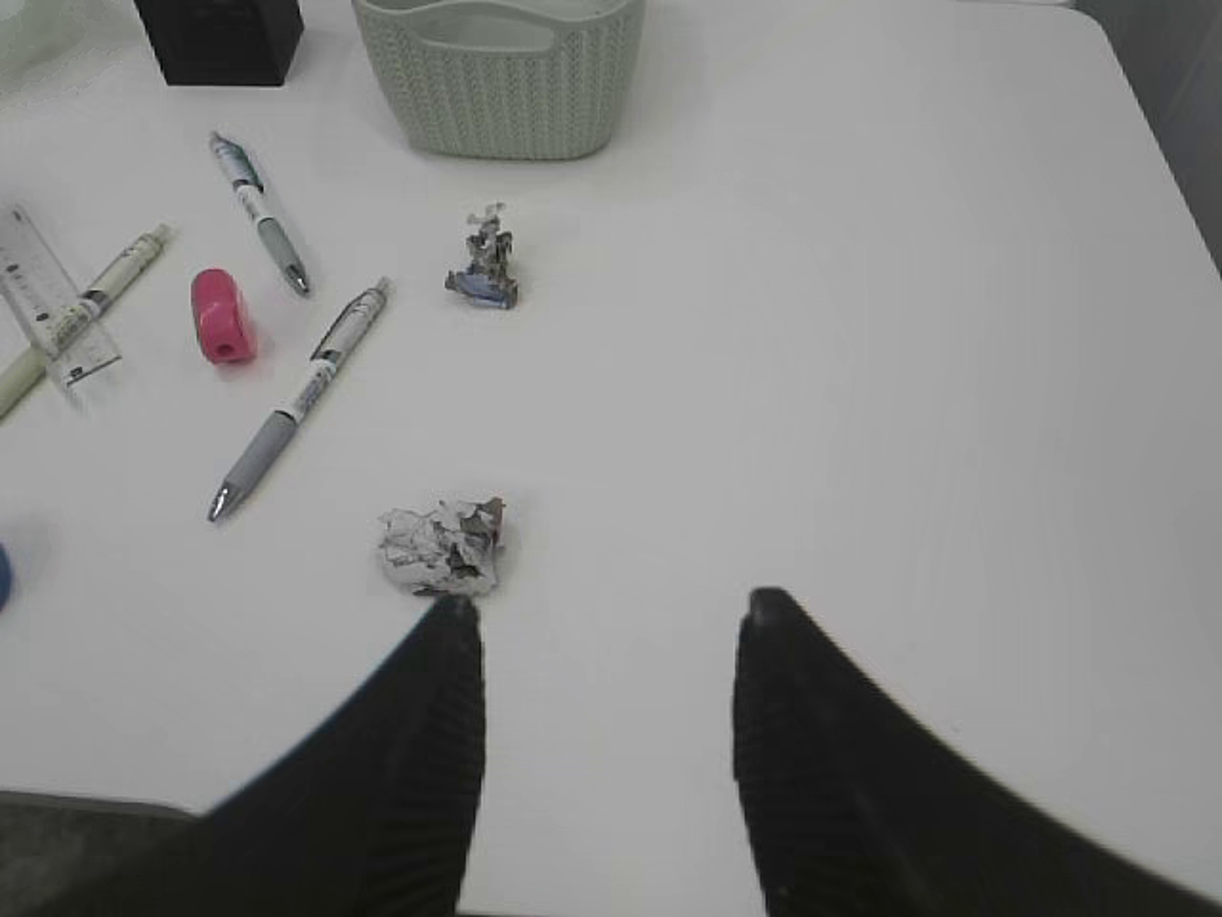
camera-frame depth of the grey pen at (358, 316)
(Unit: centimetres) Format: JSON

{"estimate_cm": 45.1}

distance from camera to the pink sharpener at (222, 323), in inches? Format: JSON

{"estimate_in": 16.5}

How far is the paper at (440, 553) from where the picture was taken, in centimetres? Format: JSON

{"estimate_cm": 35.3}

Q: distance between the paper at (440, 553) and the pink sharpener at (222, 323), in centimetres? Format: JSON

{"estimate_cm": 15.8}

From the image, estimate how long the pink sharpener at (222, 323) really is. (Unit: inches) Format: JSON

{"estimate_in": 1.7}

